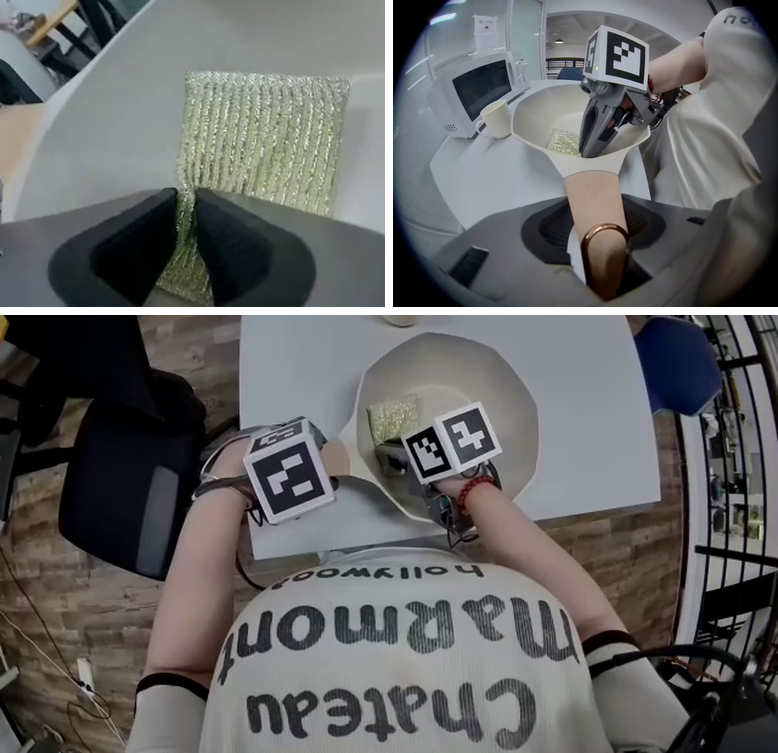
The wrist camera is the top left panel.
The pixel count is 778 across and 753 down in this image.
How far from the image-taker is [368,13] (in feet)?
0.254

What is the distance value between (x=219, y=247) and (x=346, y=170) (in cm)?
7.7

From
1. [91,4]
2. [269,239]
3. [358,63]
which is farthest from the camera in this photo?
[91,4]

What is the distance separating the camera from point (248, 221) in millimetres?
82

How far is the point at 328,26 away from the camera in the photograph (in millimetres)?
91

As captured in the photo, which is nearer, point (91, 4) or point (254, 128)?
point (254, 128)

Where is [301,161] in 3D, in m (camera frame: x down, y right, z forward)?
(0.007, 0.062, 0.114)

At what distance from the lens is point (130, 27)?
3.54 inches

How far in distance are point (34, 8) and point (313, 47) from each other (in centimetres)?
320.9

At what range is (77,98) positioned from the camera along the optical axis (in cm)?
9.2

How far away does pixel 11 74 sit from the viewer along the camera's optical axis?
0.329ft

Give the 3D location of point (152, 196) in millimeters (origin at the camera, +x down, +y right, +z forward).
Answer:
(23, -20, 107)

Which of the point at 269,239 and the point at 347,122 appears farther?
the point at 347,122

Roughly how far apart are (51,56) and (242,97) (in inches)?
40.98

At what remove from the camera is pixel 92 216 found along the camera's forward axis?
8.1 centimetres

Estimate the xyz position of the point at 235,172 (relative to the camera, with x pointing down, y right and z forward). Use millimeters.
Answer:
(12, 25, 123)

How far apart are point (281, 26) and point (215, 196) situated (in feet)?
0.342

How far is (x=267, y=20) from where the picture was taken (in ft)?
0.322

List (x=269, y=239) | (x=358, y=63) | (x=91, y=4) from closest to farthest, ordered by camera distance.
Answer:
(x=269, y=239), (x=358, y=63), (x=91, y=4)

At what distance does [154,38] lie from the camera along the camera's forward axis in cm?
9.8

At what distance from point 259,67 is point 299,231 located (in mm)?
92

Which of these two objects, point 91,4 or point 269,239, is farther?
point 91,4

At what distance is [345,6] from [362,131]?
73 mm
